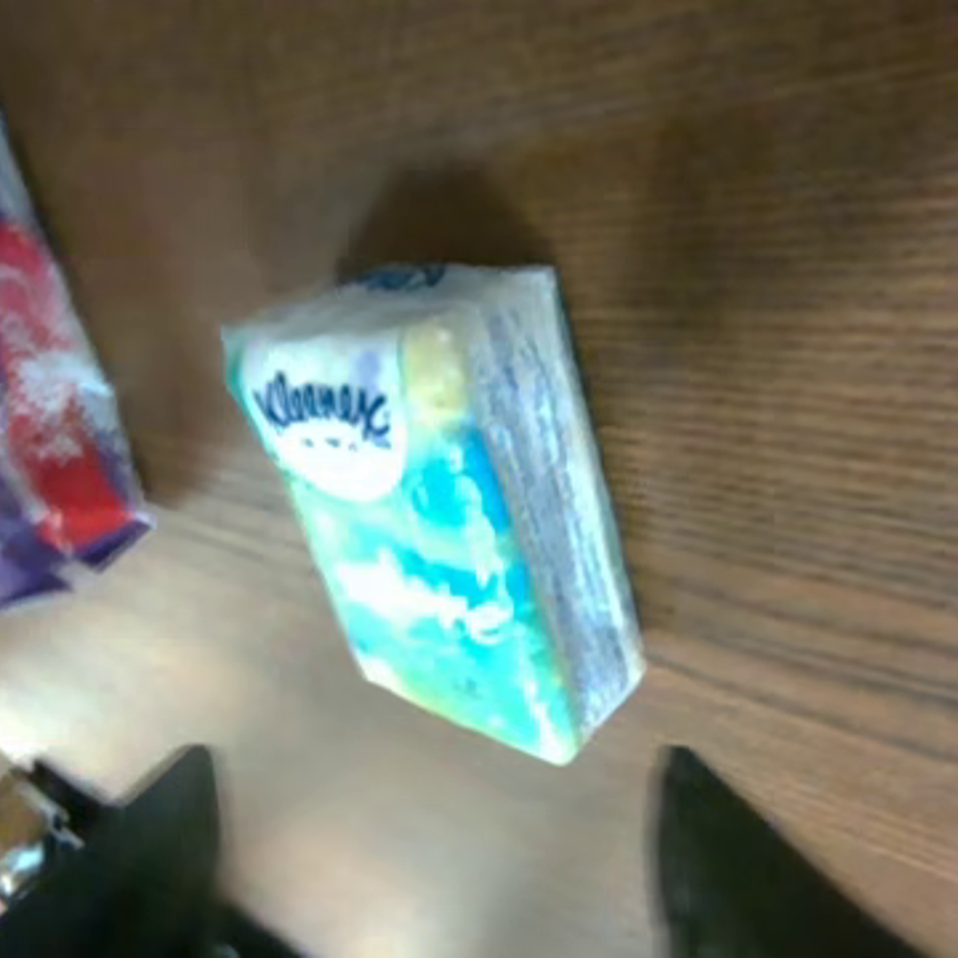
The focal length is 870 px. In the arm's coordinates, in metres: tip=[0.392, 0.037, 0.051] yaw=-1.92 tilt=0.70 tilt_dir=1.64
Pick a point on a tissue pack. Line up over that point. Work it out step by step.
Tissue pack: at (435, 506)
Where the gripper would land: (667, 508)
Gap right in the picture ≈ -0.024 m
Gap up in the picture ≈ 0.007 m
Picture right, in the arm's axes = (cos(yaw), sin(yaw)) = (cos(-1.92), sin(-1.92)) = (-0.342, -0.940)
Picture up, in the arm's axes = (-sin(yaw), cos(yaw)) = (0.940, -0.342)
Move = gap right * picture right + gap up * picture up = -0.024 * (-0.342, -0.940) + 0.007 * (0.940, -0.342) = (0.015, 0.020) m
Target = tip + move = (0.392, 0.037) + (0.015, 0.020) = (0.407, 0.057) m
Distance to move = sqrt(0.015^2 + 0.020^2) = 0.025 m
Lined up before moving (within 0.02 m)? 0.025 >= 0.02, so no
